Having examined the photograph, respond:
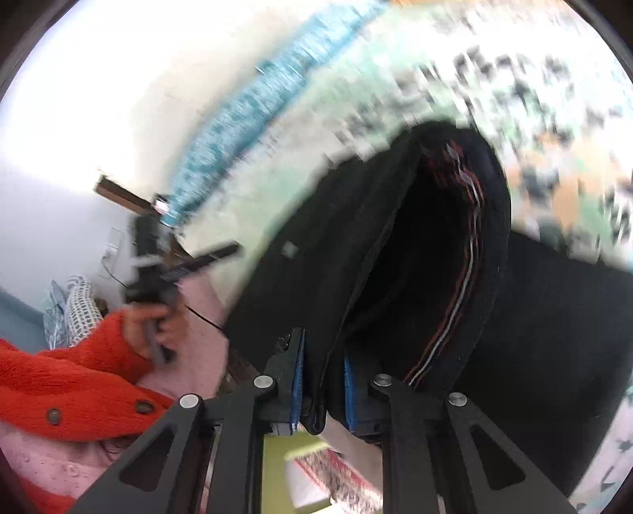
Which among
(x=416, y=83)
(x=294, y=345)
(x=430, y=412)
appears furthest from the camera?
(x=416, y=83)

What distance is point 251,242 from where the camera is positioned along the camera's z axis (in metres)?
0.413

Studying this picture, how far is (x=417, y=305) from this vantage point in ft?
0.431

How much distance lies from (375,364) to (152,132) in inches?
44.63

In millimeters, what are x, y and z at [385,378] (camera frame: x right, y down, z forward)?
(23, 37, 77)

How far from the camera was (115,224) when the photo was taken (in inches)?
39.13

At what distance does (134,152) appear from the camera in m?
0.705

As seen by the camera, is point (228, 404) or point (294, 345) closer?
point (228, 404)

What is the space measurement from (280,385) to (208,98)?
114.5 cm

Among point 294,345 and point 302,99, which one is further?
point 302,99

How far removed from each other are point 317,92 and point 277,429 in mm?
734

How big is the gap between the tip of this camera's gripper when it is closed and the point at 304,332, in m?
0.022

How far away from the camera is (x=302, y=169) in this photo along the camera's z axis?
401mm

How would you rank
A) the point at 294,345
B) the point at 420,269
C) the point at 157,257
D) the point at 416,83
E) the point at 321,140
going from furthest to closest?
the point at 321,140, the point at 416,83, the point at 157,257, the point at 420,269, the point at 294,345

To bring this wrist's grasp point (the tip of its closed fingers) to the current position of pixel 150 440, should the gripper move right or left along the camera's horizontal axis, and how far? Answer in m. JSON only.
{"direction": "left", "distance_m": 0.051}

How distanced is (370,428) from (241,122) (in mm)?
892

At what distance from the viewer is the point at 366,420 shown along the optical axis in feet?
0.210

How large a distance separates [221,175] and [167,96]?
20.22 inches

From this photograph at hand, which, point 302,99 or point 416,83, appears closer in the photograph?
point 416,83

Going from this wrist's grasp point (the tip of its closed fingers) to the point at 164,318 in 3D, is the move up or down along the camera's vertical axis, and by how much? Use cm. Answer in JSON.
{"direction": "down", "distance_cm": 2.7}

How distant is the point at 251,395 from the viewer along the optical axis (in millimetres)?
68

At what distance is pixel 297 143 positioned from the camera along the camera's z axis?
477 mm

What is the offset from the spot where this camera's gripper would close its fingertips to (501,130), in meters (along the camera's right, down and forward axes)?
(0.194, -0.189, 0.045)

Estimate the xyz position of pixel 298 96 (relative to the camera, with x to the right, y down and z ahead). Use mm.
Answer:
(-69, -569, 641)

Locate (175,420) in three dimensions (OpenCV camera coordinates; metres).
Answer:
(-0.045, 0.046, 0.055)

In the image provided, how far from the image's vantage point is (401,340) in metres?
0.130
